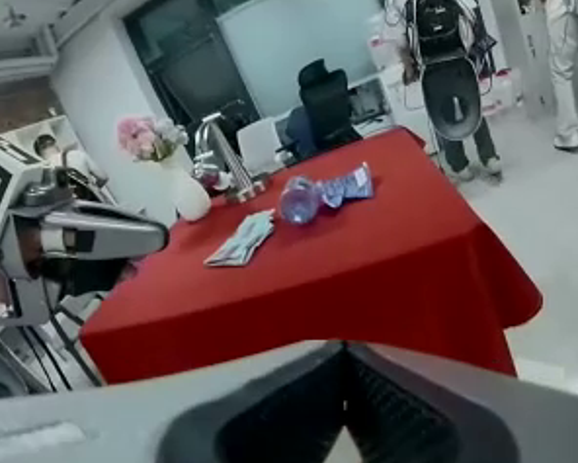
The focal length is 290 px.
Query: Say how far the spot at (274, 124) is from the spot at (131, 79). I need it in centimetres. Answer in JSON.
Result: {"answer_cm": 161}
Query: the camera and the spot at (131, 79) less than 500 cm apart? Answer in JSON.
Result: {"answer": true}
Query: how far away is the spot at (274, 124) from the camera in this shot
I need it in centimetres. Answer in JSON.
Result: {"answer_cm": 276}
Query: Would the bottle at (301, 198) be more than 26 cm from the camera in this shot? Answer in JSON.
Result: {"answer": true}
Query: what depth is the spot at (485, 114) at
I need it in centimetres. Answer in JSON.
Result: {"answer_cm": 220}
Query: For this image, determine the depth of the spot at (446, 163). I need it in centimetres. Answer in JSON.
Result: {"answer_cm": 205}
